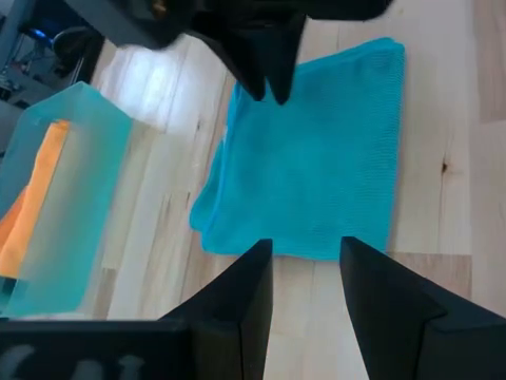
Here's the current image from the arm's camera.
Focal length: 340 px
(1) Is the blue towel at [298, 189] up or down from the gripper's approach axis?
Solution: down
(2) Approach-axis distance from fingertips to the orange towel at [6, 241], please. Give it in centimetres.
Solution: 26.6
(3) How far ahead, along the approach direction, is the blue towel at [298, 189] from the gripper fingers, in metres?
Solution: 0.132
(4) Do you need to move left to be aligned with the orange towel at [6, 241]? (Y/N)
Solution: Y.
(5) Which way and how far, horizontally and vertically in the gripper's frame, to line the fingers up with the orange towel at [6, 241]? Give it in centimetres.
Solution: 33.2 to the left, then 13.8 down
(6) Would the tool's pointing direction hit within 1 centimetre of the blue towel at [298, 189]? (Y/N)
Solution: N.
